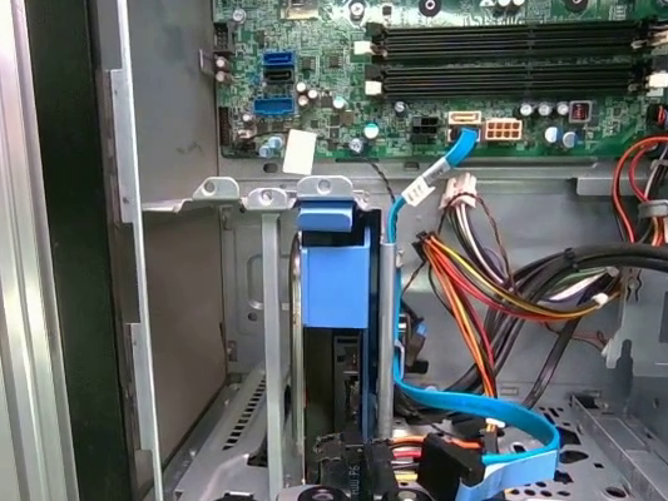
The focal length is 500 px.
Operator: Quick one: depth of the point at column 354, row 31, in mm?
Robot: It's 283 mm away.
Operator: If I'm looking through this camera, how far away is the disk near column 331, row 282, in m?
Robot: It's roughly 0.159 m from the lens.
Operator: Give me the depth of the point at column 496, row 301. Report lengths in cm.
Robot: 23.4 cm from the camera.
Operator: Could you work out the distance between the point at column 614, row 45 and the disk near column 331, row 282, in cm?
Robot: Looks like 21.8 cm.
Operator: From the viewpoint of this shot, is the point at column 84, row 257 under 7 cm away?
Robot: nope
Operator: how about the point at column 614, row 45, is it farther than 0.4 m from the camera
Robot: nope
